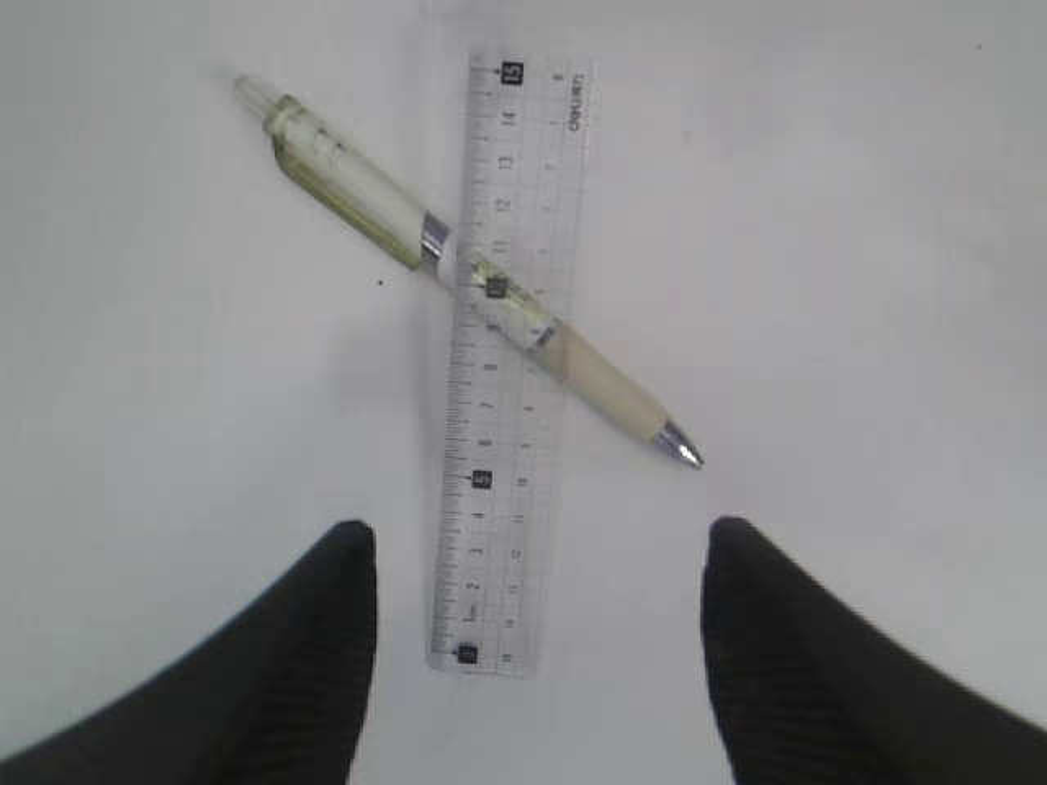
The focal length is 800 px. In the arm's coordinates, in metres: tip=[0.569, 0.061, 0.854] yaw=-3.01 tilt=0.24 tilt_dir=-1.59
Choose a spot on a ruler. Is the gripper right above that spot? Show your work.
Ruler: at (529, 102)
Where the gripper would land: (522, 440)
Gap right in the image: about 0.001 m
Gap up in the image: about 0.087 m
Image right, in the arm's axes = (cos(yaw), sin(yaw)) = (cos(-3.01), sin(-3.01)) = (-0.991, -0.131)
Image up, in the arm's axes = (-sin(yaw), cos(yaw)) = (0.131, -0.991)
Move = gap right * image right + gap up * image up = 0.001 * (-0.991, -0.131) + 0.087 * (0.131, -0.991) = (0.010, -0.086) m
Goal = tip + move = (0.569, 0.061) + (0.010, -0.086) = (0.579, -0.025) m
Length of the move = sqrt(0.010^2 + (-0.086)^2) = 0.087 m
Lined up (within 0.02 m)? 0.087 >= 0.02, so no
